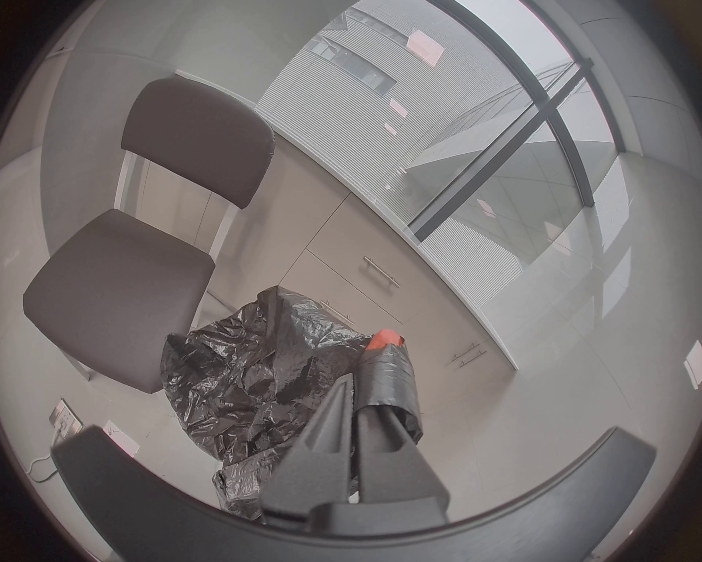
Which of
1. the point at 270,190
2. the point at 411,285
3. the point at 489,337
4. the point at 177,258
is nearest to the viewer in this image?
the point at 177,258

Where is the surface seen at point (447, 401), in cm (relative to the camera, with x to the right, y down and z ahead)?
(61.2, 76.4, 98.1)

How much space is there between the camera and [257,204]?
0.52 metres

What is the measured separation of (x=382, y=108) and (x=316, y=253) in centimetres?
80.0

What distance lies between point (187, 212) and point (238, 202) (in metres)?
0.38

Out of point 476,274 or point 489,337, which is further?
point 476,274

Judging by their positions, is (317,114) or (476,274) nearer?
(317,114)

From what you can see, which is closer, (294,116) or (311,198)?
(311,198)

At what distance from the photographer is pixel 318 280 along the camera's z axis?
636mm

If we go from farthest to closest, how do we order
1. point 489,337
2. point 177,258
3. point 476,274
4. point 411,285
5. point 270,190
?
point 476,274 > point 489,337 > point 411,285 > point 270,190 > point 177,258

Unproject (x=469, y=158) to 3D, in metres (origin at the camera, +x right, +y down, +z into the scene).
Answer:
(0.609, -0.625, 0.761)

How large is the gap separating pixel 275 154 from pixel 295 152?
5.9 centimetres

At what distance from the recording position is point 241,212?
1.763ft

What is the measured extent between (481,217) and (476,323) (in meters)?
0.62

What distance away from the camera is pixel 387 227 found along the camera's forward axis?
52.7 centimetres

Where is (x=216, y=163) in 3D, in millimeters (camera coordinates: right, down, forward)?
(-288, -253, 313)

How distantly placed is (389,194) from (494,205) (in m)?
0.61

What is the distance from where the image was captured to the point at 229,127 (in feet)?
0.91

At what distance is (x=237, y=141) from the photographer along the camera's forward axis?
0.987 feet

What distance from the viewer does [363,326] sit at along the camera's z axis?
71.7 cm

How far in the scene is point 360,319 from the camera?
701 mm

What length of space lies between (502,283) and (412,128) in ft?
3.61

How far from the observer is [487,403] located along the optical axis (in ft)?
2.64
